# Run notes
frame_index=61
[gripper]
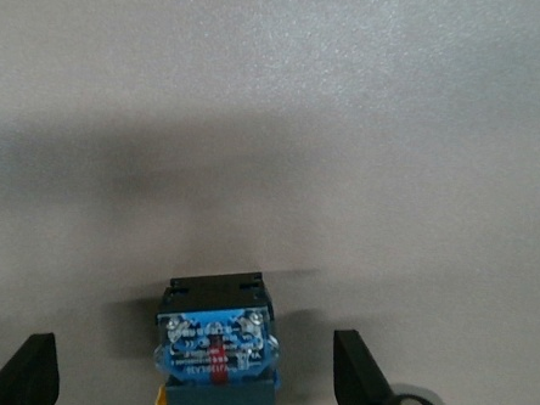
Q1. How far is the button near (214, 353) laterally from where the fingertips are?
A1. Right: 0.3 inches

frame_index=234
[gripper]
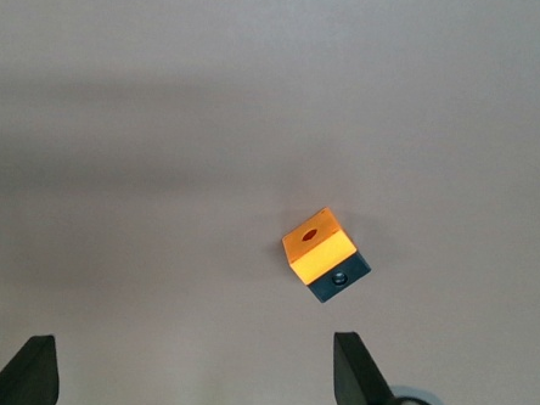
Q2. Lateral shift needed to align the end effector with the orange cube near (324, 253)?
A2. Right: 4.9 inches

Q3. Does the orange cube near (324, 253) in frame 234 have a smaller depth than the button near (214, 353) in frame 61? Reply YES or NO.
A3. NO

